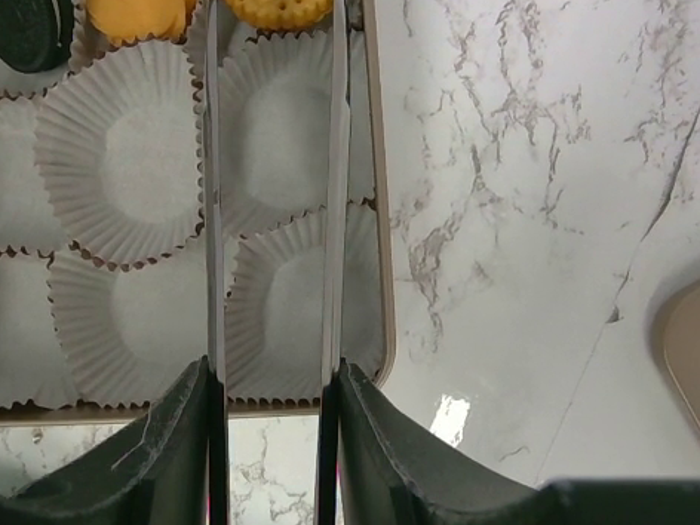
<question>Compared with the spot now at the image centre, does the round black cookie slip out of the picture earlier or later when the camera turns left?</question>
<answer>Later.</answer>
<question>If the round black cookie is the target, which direction of camera turn would correct the aim, right or left?</question>
<answer>Left.</answer>
